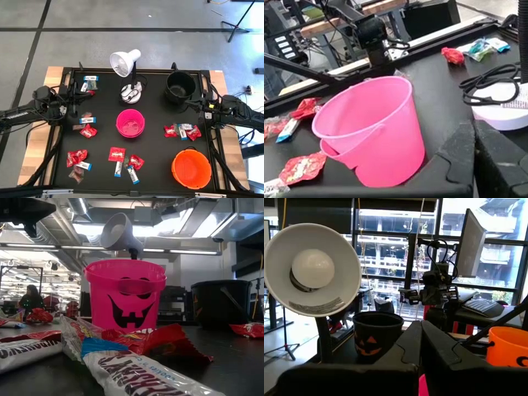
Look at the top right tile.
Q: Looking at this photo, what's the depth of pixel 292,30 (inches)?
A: 84.0
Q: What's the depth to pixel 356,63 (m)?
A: 0.900
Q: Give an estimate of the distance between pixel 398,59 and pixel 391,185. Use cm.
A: 46.2
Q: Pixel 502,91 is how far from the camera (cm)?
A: 41.5
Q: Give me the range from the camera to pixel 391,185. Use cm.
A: 39.0
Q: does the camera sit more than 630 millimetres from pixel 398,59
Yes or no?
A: Yes.
